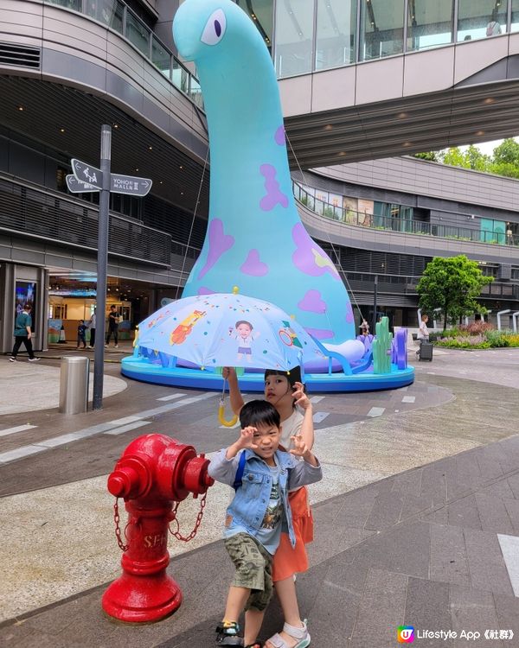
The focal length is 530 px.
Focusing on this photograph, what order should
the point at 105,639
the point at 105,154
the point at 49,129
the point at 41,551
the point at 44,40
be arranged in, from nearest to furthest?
1. the point at 105,639
2. the point at 41,551
3. the point at 105,154
4. the point at 44,40
5. the point at 49,129

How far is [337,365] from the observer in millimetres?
12758

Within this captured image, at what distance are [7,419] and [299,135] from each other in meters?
17.1

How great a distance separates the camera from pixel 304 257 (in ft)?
42.1

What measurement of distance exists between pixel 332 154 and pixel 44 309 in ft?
45.8

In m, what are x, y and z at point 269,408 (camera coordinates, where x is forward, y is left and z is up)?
(2.64, -0.05, -0.42)

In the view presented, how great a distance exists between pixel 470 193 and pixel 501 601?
165ft

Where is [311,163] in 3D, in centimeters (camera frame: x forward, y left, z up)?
(2516, -250, 766)

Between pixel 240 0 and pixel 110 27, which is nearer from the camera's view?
pixel 110 27

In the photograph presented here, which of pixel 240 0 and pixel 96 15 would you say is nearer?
pixel 96 15

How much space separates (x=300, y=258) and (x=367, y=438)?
646cm

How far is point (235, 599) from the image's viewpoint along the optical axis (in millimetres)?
2480

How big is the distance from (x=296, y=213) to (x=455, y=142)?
1248cm

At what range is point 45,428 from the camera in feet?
23.8

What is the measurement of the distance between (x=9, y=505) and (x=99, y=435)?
2535 millimetres

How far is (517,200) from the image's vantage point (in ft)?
166

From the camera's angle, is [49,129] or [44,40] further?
[49,129]

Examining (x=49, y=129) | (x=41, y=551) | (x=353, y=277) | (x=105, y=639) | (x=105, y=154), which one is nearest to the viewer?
(x=105, y=639)

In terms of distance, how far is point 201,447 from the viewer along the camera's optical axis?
6.52 meters

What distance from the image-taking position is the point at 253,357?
3172 mm

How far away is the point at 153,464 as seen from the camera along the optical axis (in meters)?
2.73

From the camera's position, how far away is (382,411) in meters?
9.29

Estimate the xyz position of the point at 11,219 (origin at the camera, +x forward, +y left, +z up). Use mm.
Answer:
(16125, 7587, 3218)
